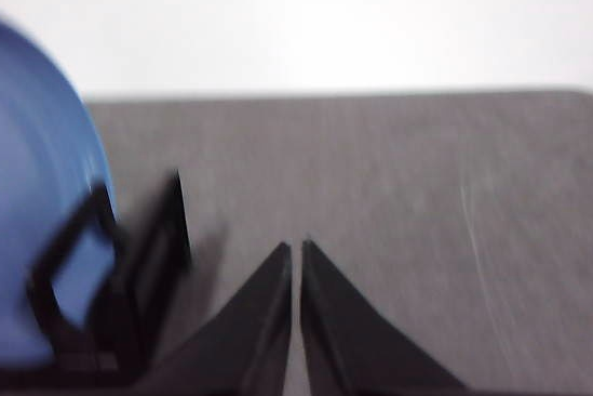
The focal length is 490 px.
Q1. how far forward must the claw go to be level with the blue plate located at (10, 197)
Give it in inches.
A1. 7

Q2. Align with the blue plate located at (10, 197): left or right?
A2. left

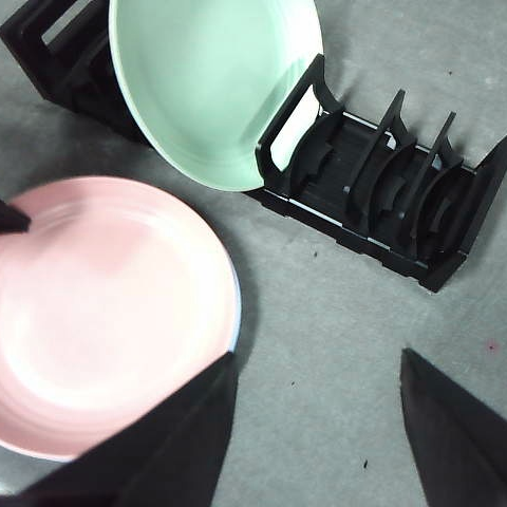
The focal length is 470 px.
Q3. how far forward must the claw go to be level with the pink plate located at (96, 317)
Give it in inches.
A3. 9

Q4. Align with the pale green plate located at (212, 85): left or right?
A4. left

